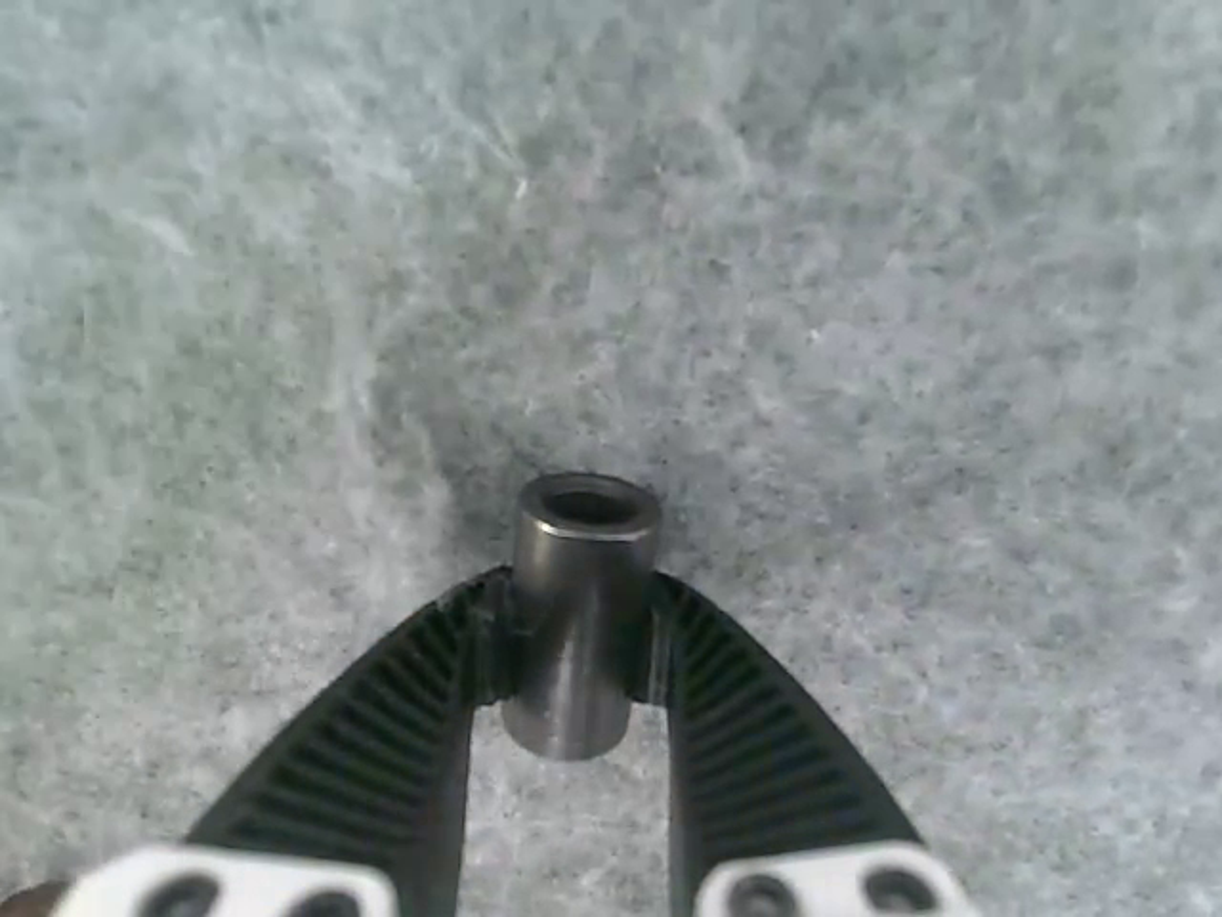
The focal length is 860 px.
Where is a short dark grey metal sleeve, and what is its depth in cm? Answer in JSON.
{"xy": [587, 526], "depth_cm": 10.8}
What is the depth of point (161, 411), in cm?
12.4
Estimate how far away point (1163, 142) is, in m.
0.105
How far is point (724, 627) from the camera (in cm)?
11.1
